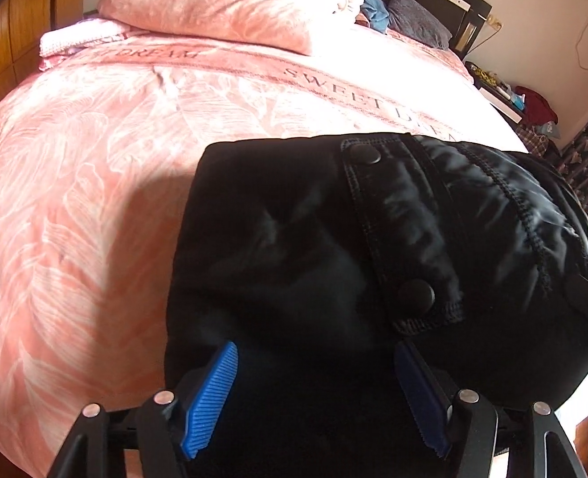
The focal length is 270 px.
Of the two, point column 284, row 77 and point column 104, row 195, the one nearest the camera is point column 104, row 195.
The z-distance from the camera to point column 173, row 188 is 9.3 inches.
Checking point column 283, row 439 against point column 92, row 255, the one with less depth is point column 283, row 439.
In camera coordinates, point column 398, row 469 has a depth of 3.1 inches.
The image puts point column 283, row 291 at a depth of 4.7 inches.
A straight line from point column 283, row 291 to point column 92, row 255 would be 7.0 inches long.
